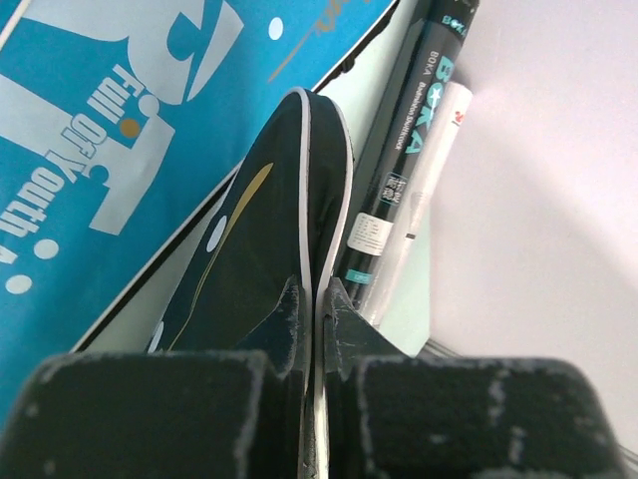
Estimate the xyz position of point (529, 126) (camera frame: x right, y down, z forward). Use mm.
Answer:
(273, -153, 509)

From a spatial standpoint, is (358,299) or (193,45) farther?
(358,299)

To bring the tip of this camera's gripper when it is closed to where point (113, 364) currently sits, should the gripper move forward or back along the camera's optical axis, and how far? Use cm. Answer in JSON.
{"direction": "back", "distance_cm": 11.5}

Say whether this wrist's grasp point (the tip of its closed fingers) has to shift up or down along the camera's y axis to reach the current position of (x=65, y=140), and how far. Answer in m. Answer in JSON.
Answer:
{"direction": "up", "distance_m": 0.076}

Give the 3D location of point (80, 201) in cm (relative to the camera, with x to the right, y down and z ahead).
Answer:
(-14.6, -2.5, 23.3)

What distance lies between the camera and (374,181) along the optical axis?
0.461 meters

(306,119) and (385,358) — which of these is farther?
(306,119)

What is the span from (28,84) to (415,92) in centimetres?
36.3

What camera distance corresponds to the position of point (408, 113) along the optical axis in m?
0.444

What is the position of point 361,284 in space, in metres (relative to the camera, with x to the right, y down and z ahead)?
(0.048, 0.052, 0.482)

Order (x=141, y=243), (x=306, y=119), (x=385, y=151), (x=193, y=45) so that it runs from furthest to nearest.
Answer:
(x=385, y=151), (x=141, y=243), (x=193, y=45), (x=306, y=119)

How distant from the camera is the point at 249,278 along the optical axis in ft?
0.550

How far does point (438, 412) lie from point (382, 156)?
44.6cm

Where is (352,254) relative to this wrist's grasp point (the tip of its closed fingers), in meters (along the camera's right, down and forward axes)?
(0.038, -0.003, 0.320)

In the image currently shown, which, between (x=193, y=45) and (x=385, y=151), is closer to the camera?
(x=193, y=45)

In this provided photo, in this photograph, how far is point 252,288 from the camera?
165 millimetres

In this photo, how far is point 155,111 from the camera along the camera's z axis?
0.816ft

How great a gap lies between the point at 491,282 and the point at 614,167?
1.078 feet

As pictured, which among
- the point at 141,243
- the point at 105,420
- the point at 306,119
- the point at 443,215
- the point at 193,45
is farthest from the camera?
the point at 443,215

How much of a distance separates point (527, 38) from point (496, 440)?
534mm

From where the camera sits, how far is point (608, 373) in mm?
701

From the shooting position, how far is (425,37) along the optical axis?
435 millimetres

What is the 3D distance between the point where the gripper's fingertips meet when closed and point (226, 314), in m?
0.049

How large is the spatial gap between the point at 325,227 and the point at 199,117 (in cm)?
17.9

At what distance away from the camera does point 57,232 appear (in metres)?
0.228

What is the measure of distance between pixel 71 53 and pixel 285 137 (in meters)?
0.134

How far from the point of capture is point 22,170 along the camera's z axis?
0.207 m
